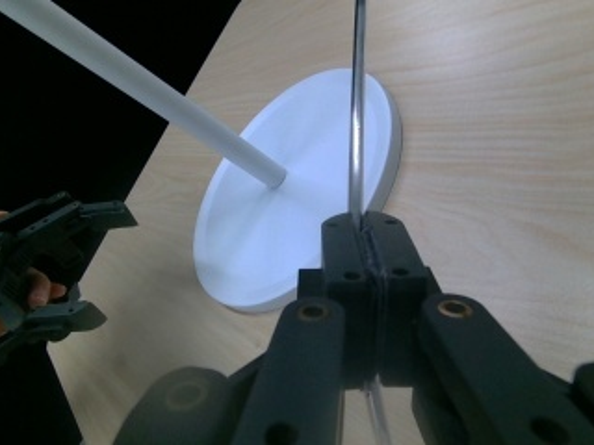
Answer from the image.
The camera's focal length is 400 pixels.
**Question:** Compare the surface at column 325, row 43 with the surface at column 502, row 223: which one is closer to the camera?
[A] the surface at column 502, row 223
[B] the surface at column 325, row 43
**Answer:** [A] the surface at column 502, row 223

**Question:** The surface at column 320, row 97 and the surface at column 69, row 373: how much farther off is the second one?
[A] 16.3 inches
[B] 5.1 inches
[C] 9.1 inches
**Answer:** [B] 5.1 inches

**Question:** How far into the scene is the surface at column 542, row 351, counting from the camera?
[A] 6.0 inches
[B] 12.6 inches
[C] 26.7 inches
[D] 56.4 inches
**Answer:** [A] 6.0 inches

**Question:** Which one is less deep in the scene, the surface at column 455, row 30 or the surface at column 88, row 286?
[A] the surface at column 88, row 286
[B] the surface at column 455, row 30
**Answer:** [B] the surface at column 455, row 30

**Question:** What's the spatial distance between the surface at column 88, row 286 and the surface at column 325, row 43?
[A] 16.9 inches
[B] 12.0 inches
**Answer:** [A] 16.9 inches

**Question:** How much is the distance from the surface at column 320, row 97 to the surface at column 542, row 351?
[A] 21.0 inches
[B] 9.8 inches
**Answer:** [B] 9.8 inches

